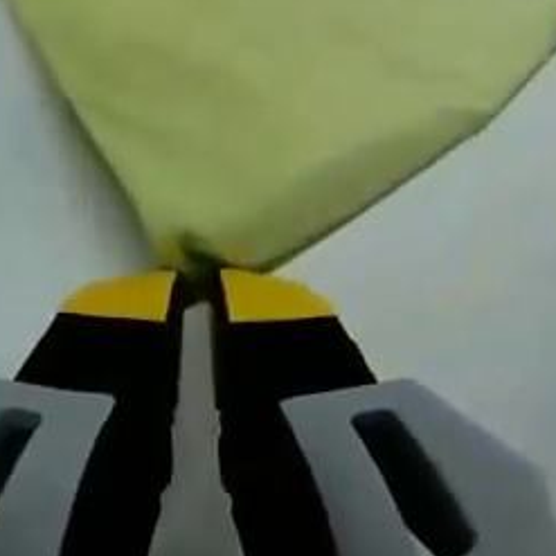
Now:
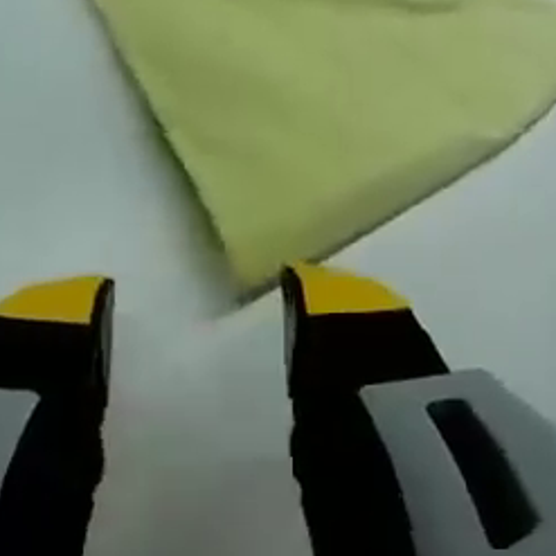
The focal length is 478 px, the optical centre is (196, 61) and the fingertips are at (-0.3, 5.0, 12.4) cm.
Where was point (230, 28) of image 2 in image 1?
[161, 16]
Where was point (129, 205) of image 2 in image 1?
[52, 210]
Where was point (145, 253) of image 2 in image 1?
[74, 262]
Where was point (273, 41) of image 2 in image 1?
[210, 26]
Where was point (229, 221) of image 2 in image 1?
[158, 216]
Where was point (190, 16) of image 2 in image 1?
[116, 5]
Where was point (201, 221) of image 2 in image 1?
[138, 223]
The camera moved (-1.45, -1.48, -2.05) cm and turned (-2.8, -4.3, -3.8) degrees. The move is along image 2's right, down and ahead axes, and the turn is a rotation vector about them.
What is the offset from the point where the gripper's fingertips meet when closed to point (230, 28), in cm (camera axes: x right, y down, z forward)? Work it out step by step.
Match in image 1: (161, 16)
Lens distortion: small
Corrected for the turn = (161, 16) rotated by (2.8, 4.3, 3.8) degrees = (201, -9)
Parallax in y = -9 - 28 = -37 px
Pixels from centre = -9 - 61 = -70 px
Depth = (focal length * move down - pixels from centre * move ahead) / parallax = (478 * (-1.48) - (-70) * (-2.05)) / (-37) = (-707.44 - 143.5) / (-37) = -850.94 / (-37) = 23.0 cm
Right of the camera = (x - centre x) * depth / focal length = (230 - 196) * 23.0 / 478 = 1.6 cm
Down from the camera = (y - centre y) * depth / focal length = (28 - 61) * 23.0 / 478 = -1.6 cm
From the fingertips = (right, down, depth) - fingertips = (1.6, -1.6, 23.0) - (-0.3, 5.0, 12.4) = (1.9, -6.6, 10.6) cm
Is that point where the fingertips would close? no
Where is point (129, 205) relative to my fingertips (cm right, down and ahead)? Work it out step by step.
Match in image 1: (52, 210)
Lens distortion: too large to triangulate
Estimated depth ≈ 16.5 cm
Right of the camera ≈ -2.4 cm
Down from the camera ≈ 5.2 cm
From the fingertips = (right, down, depth) - fingertips = (-2.4, 5.2, 16.5) - (-0.3, 5.0, 12.4) = (-2.1, 0.2, 4.1) cm
Is that point where the fingertips would close? no
